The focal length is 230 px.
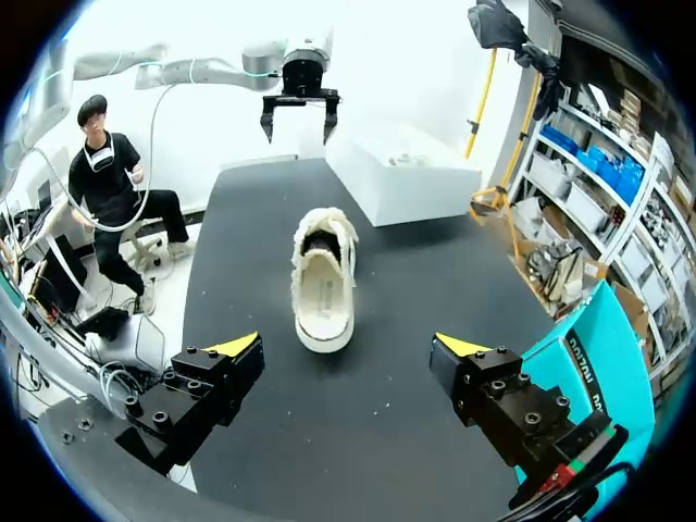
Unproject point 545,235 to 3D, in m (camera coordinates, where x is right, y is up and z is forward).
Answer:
(1.771, 0.210, 1.513)

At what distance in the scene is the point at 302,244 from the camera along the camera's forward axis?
299 millimetres

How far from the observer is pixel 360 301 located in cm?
35.0

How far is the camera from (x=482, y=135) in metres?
1.680

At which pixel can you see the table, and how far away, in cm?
[245, 250], 40.0 cm

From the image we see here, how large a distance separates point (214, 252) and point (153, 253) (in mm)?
1420

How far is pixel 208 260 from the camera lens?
37.3cm

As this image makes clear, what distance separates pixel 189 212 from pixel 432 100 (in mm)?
2034

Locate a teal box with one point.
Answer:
(592, 336)

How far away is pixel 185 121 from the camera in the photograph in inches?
37.95

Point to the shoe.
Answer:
(322, 278)

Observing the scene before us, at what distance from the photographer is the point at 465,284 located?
1.302ft

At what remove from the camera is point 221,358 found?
77 millimetres

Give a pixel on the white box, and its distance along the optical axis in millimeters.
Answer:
(408, 173), 411 millimeters

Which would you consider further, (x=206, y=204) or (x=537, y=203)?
(x=537, y=203)

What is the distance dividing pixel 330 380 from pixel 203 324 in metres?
0.203

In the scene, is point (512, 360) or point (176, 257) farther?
point (176, 257)

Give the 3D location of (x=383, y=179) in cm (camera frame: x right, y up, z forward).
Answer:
(6.2, 14.7, 40.9)

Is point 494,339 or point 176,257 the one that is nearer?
point 494,339

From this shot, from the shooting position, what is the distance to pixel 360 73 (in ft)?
3.709

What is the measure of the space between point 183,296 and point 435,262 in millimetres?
1279
